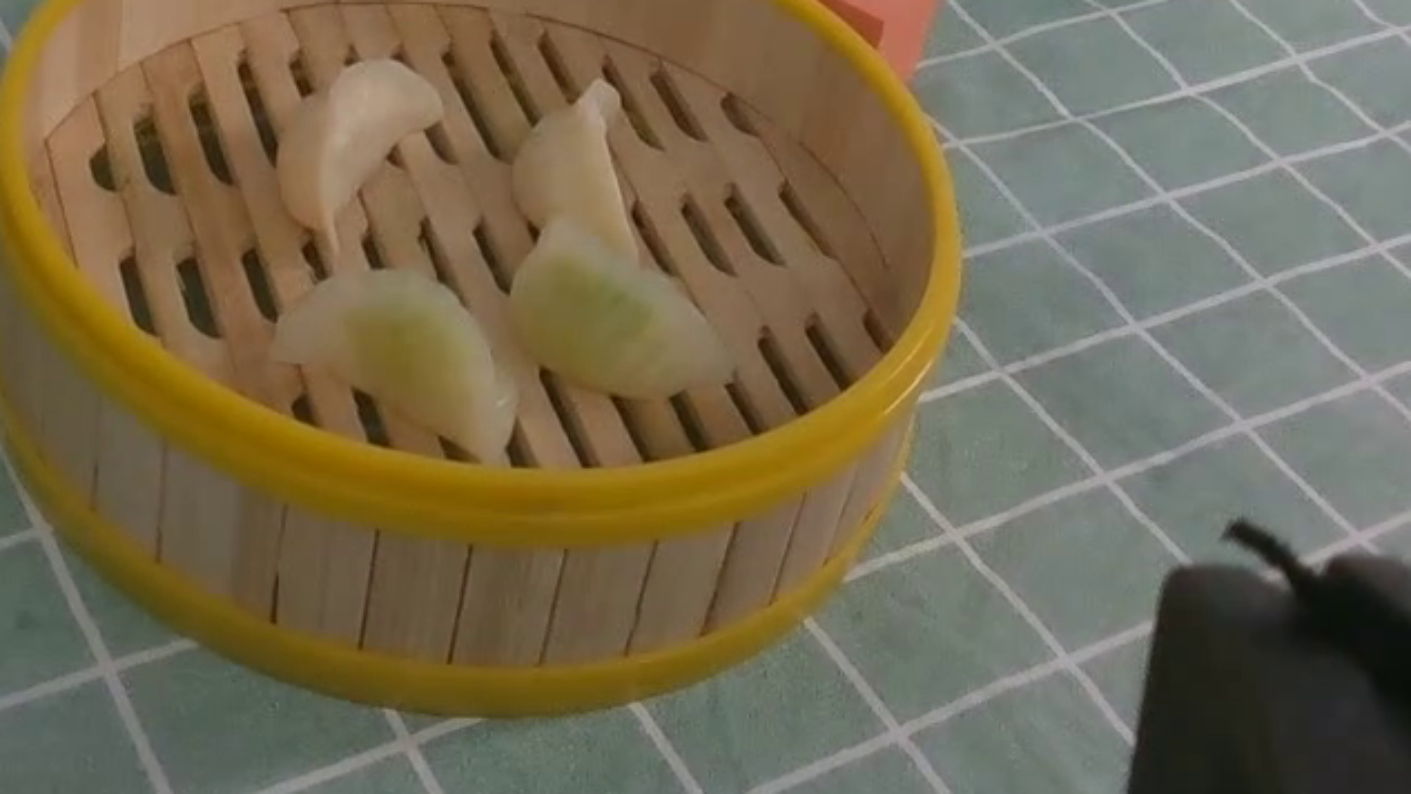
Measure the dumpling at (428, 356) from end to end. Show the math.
Real size ≈ 5.1 cm
Endpoints: (307, 296), (519, 401)
Size in the image = sqrt((519 - 307)^2 + (401 - 296)^2) = 237 px
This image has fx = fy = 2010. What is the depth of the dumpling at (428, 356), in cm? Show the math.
Distance = focal length * real size / size in the image = 2010 * 5.1 / 237 = 43.3 cm
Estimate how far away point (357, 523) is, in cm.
37.7
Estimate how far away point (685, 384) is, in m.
0.463
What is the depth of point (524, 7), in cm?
54.7
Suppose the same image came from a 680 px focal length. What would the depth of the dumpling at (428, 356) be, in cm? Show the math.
Distance = focal length * real size / size in the image = 680 * 5.1 / 237 = 14.6 cm
